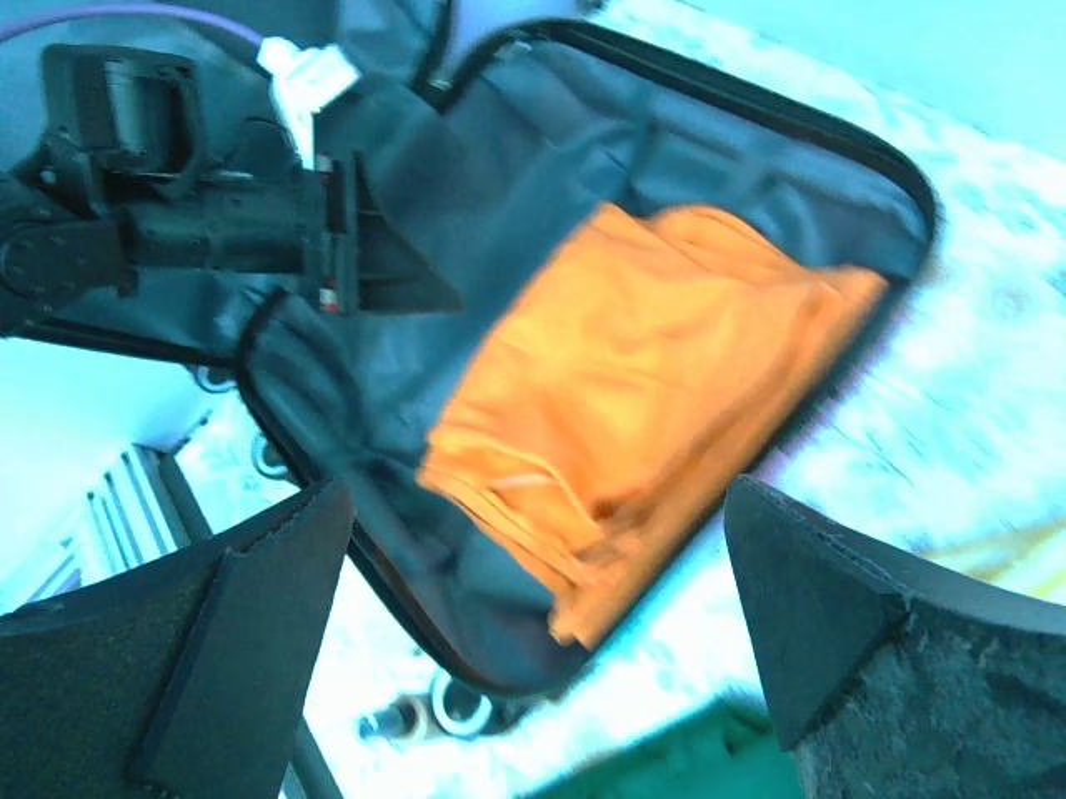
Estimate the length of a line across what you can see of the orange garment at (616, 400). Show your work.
True size ≈ 28.8 cm
Edge pixels: (499, 544), (755, 232)
Apparent size = √((755 − 499)² + (544 − 232)²) = 404 px
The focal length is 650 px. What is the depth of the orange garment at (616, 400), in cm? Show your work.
Depth = focal length × true size ÷ apparent size = 650 × 28.8 ÷ 404 = 46.3 cm
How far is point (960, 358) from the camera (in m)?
0.433
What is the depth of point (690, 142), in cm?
50.0
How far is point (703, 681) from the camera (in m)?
0.427
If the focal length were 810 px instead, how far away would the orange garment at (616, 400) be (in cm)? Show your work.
Depth = focal length × true size ÷ apparent size = 810 × 28.8 ÷ 404 = 57.7 cm
